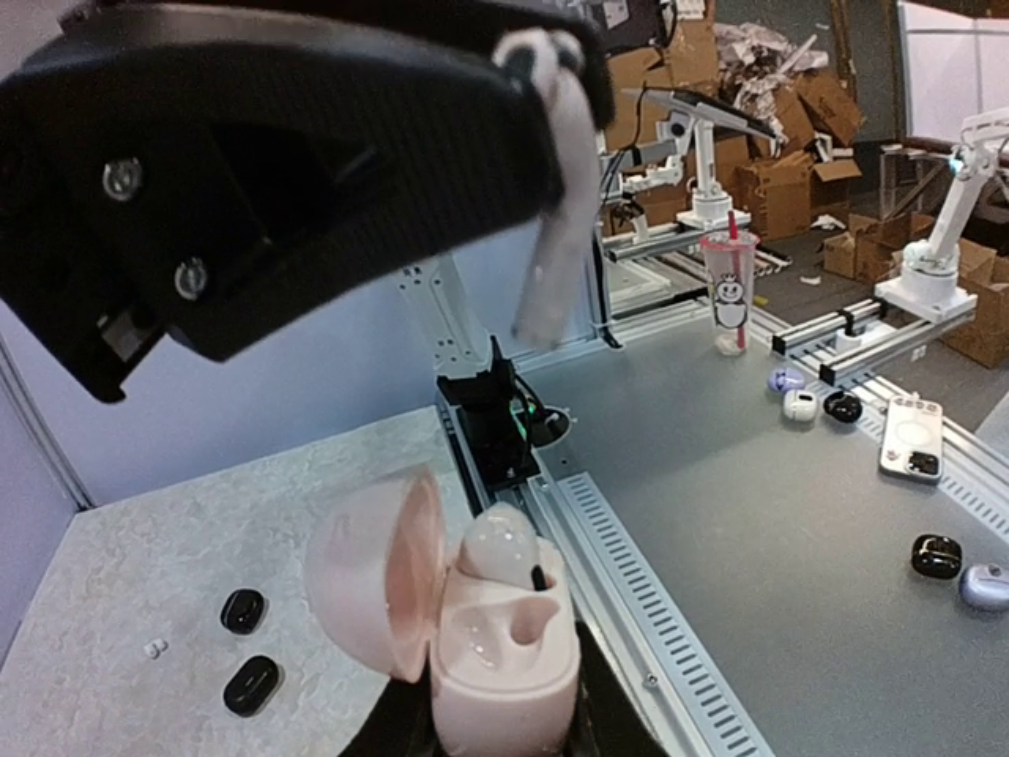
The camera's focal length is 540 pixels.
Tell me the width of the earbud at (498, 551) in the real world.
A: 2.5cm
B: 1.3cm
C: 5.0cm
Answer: B
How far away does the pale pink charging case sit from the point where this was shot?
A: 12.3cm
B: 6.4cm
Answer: B
